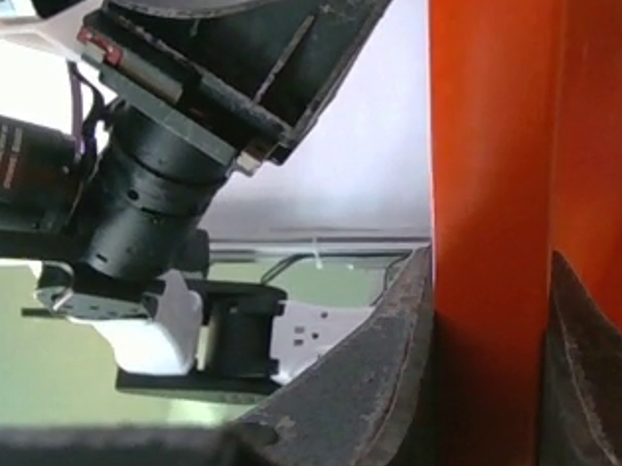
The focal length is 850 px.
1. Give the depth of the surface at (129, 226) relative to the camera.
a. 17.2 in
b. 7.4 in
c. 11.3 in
a. 17.2 in
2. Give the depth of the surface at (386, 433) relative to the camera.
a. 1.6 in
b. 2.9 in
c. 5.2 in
b. 2.9 in
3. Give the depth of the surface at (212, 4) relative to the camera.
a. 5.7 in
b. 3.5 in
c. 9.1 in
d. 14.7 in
d. 14.7 in
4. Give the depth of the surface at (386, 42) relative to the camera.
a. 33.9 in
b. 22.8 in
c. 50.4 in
a. 33.9 in
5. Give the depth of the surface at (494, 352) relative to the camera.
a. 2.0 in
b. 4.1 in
b. 4.1 in
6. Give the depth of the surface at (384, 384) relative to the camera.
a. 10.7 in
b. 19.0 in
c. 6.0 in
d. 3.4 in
d. 3.4 in
